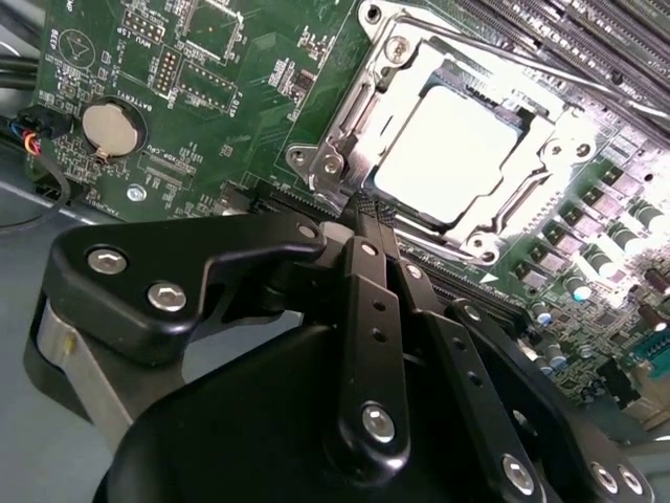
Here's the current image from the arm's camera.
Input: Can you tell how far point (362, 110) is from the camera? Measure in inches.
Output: 5.8
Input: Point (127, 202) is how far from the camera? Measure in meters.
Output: 0.175
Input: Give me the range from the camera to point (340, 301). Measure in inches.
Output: 3.7
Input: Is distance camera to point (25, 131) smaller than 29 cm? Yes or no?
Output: yes
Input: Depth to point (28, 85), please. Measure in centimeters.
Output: 16.0
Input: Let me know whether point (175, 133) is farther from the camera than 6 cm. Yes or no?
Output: yes
